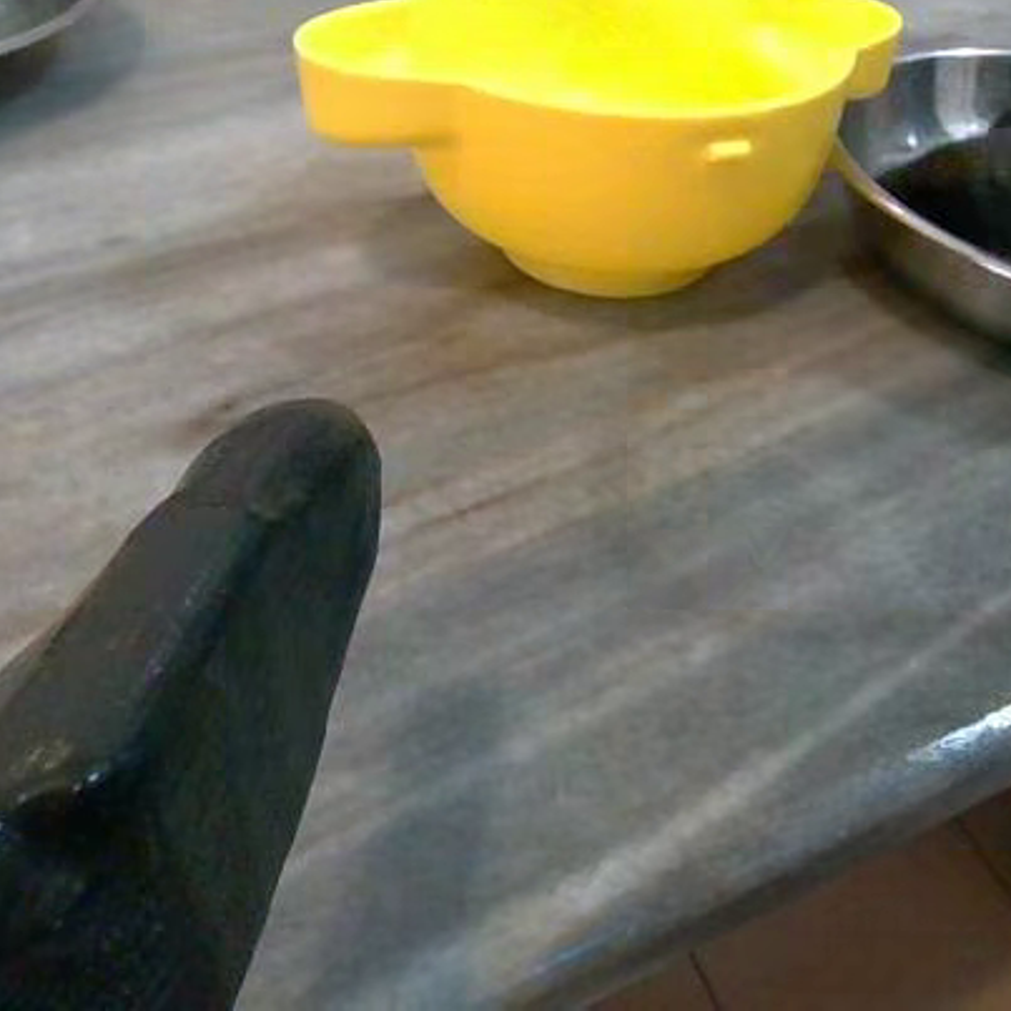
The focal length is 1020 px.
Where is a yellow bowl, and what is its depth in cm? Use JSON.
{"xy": [600, 109], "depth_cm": 19.4}
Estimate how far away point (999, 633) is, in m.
0.176
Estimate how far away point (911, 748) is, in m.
0.158
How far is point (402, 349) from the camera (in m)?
0.226
